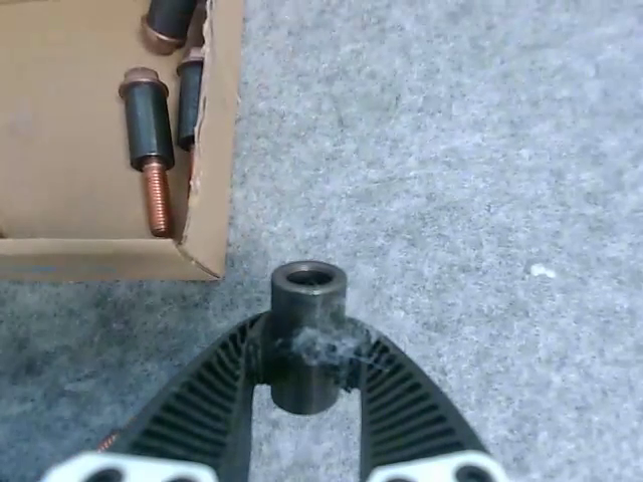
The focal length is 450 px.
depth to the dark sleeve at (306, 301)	4.1 in
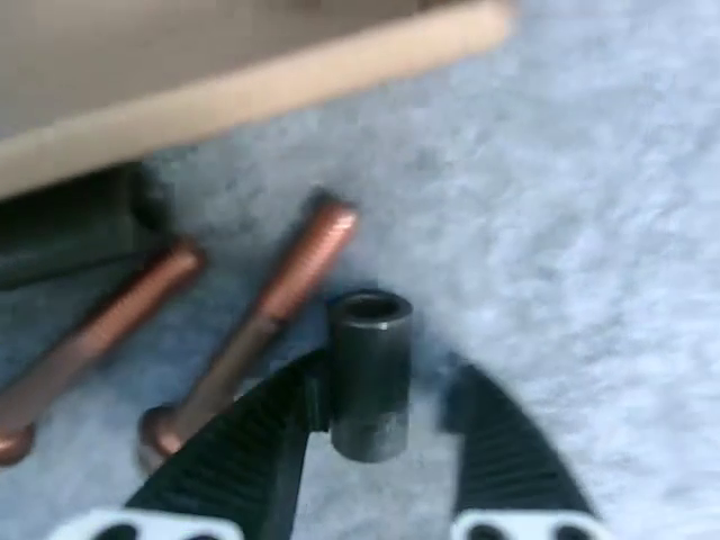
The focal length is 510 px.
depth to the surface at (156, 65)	3.7 in
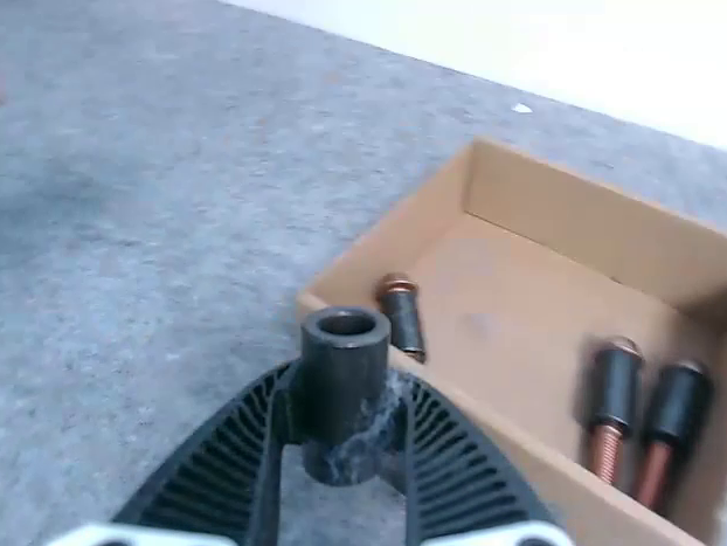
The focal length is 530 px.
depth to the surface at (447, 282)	11.1 in
